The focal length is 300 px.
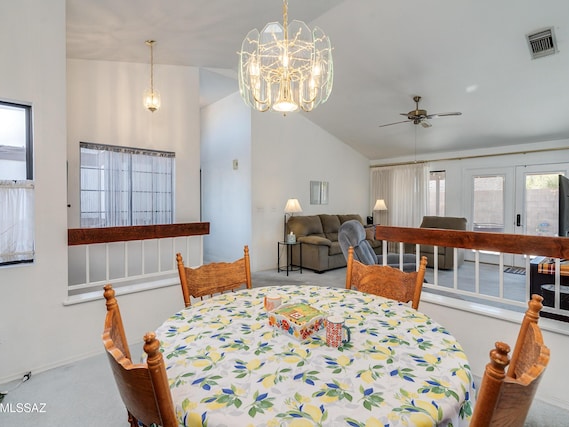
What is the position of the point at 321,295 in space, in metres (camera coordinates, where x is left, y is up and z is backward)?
(-0.21, -0.47, -1.71)

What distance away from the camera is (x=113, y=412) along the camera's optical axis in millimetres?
1791

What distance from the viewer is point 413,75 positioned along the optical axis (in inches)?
173

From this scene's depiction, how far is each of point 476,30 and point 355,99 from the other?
2063mm

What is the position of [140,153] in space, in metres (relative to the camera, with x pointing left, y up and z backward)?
(1.95, 0.81, -4.01)

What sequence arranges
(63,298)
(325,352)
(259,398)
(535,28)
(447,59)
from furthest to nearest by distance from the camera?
(447,59) → (535,28) → (63,298) → (325,352) → (259,398)

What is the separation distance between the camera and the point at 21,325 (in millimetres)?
2144

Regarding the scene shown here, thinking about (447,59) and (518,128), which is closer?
(447,59)

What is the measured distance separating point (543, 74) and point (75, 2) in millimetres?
5289

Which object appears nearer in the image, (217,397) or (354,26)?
(217,397)

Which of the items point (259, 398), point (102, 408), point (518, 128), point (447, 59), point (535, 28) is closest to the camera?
point (259, 398)

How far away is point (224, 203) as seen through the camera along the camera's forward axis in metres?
6.09

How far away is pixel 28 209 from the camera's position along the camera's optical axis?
2.20 metres

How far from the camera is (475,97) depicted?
4.63 meters

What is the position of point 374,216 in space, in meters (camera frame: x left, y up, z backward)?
(-2.37, -0.08, -7.94)

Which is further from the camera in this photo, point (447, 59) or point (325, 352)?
point (447, 59)

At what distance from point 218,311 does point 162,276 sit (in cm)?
257

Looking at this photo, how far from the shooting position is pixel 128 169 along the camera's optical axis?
395cm

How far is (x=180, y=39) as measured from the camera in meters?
3.30

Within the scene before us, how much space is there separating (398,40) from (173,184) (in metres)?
3.57

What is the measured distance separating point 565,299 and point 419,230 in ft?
4.33

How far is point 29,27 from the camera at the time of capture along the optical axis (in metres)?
2.16

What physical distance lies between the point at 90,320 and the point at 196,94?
3258 millimetres
